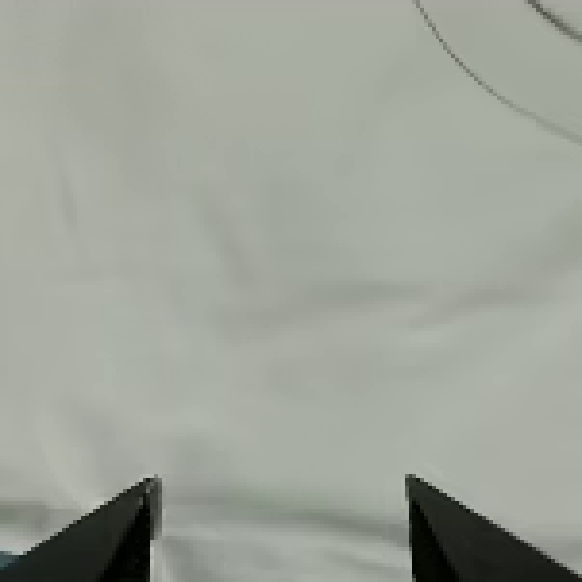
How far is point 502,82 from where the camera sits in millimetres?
255

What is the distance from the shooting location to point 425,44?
0.259 meters

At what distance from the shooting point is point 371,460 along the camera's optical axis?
1.007 ft

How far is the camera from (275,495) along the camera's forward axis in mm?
327

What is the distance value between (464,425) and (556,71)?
11.2 cm

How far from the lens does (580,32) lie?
0.801 ft

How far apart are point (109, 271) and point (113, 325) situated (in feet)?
0.070

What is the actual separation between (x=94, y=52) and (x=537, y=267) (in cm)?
15.8

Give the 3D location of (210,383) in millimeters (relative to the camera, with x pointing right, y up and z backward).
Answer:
(-30, -34, -321)

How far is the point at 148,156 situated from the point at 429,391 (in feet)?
0.401

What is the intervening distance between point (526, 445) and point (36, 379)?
0.626 ft

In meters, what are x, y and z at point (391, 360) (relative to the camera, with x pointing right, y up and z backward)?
(0.033, -0.023, -0.292)

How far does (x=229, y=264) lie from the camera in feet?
0.992

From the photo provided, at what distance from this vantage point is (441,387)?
0.949 ft

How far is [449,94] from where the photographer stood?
0.260 metres

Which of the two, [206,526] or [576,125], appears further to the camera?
[206,526]

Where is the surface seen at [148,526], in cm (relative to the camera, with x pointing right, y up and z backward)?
(-2.5, -4.1, -15.1)

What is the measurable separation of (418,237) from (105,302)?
120mm

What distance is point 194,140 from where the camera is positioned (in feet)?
0.961
